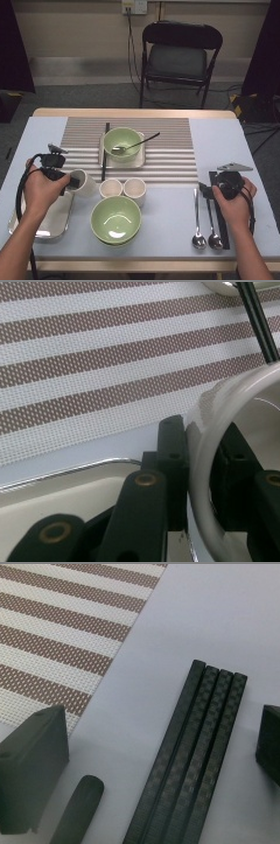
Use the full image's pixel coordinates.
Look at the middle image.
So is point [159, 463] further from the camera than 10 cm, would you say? No
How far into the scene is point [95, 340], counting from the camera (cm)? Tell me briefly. Roughly 15.2 cm from the viewpoint.
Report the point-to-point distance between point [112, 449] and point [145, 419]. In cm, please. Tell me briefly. That's roughly 2.4 cm.
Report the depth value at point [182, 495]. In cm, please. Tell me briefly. Its depth is about 7.8 cm.
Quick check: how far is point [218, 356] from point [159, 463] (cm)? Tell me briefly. ~11.1 cm
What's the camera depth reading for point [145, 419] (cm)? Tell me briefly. That's 15.1 cm.
